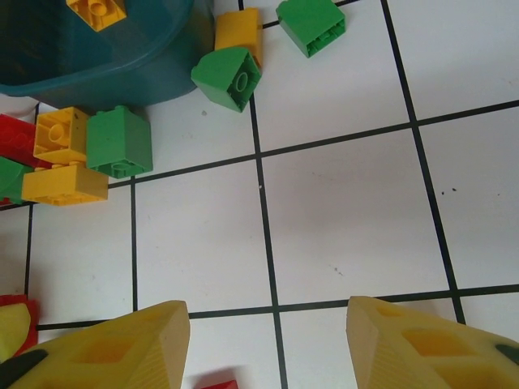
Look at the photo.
**Question:** Lateral avoidance of the red lego at [17, 133]: which direction should the gripper move?
**Answer:** Right.

**Question:** Going by the image alone, is the red lego at [17, 133] on the right or the left of the green brick at [117, 134]?
**Answer:** Left.

**Question:** Left or right: which way does the orange-yellow brick at [240, 27] travel to reach the green brick at [117, 134] in this shot?
**Answer:** Left.

**Question:** To get to the green brick at [117, 134], does the orange-yellow brick at [240, 27] need to travel up or down in the frame?
**Answer:** Down.

